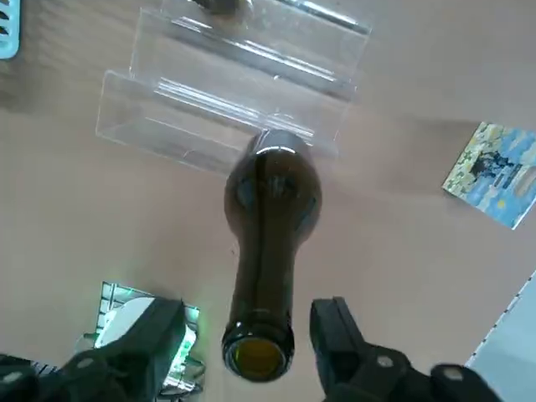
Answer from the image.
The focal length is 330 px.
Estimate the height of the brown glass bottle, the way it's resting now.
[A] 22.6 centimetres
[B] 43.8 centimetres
B

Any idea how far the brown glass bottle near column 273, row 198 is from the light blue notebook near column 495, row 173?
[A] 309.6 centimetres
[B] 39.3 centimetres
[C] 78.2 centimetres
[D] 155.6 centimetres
B

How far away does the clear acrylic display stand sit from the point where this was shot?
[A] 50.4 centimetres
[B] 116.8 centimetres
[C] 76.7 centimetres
A

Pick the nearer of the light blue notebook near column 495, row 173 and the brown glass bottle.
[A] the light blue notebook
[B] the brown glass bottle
B

